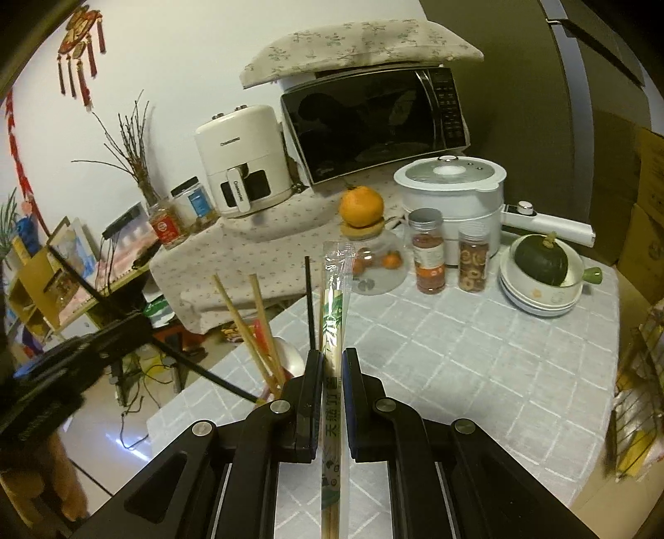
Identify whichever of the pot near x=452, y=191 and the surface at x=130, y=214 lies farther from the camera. the surface at x=130, y=214
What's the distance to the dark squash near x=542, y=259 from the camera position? approximately 28.9 cm
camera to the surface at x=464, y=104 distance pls approximately 62.0 cm
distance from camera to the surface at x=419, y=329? approximately 39.7 cm
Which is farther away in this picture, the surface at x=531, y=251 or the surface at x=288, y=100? the surface at x=288, y=100
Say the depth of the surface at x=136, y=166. approximately 62.1 cm
